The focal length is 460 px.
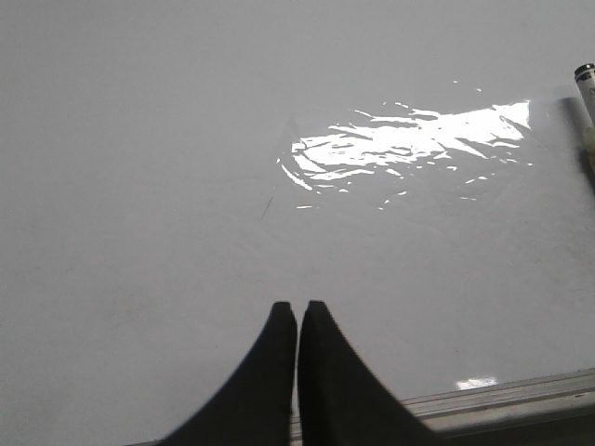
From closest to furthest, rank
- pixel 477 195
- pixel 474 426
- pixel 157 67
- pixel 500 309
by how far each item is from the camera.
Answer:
pixel 474 426 → pixel 500 309 → pixel 477 195 → pixel 157 67

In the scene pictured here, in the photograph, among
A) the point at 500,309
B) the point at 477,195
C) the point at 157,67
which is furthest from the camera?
the point at 157,67

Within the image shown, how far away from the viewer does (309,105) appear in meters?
0.318

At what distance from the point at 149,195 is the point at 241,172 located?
6.0 cm

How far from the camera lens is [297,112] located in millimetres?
316

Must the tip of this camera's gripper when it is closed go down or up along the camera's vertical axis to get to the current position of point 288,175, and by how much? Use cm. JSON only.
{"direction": "up", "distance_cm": 5.2}

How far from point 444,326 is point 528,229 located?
0.081m

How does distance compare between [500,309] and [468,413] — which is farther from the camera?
[500,309]

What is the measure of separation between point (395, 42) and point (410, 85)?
1.51 inches

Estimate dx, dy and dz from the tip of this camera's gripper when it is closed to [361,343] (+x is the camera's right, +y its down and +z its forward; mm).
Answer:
(35, 44, 139)

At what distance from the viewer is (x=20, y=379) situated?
0.251 meters

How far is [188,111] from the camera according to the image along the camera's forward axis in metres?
0.318

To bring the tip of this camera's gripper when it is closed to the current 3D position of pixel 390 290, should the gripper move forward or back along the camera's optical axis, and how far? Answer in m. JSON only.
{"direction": "forward", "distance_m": 0.150}

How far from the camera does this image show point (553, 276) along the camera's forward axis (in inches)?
10.55

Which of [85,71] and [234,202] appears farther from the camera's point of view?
[85,71]

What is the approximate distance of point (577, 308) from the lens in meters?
0.260

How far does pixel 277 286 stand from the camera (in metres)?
0.269

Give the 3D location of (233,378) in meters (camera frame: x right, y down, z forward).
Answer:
(-0.011, 0.030, 0.078)

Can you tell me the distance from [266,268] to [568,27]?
0.926 feet

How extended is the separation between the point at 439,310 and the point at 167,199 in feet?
0.584

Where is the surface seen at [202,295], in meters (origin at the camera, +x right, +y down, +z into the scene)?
(-0.056, 0.053, 0.268)

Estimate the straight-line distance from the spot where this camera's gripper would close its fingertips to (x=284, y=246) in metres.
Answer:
0.162

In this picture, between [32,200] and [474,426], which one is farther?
[32,200]

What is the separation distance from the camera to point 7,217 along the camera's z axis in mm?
291

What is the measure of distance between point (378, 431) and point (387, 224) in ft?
0.733

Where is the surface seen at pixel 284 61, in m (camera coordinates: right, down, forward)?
(-0.010, -0.103, 0.333)

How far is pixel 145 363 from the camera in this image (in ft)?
0.831
